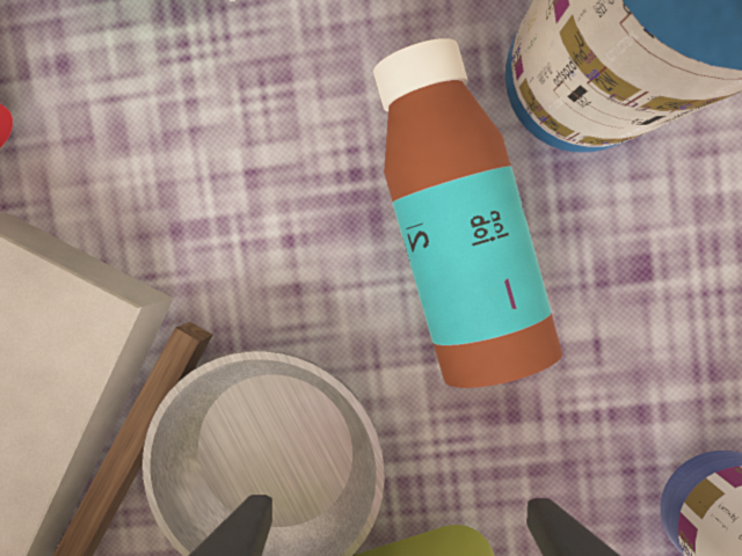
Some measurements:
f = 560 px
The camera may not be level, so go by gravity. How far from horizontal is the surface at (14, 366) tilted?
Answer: around 0 deg
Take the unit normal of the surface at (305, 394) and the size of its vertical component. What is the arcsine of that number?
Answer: around 90 deg
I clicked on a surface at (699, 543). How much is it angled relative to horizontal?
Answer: around 90 deg
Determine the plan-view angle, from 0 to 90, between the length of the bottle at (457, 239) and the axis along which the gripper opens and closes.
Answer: around 73 deg
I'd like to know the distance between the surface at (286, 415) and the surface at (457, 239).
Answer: around 4.0 inches
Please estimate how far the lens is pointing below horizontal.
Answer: around 84 deg
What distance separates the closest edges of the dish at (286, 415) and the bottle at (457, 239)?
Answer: around 1.2 inches
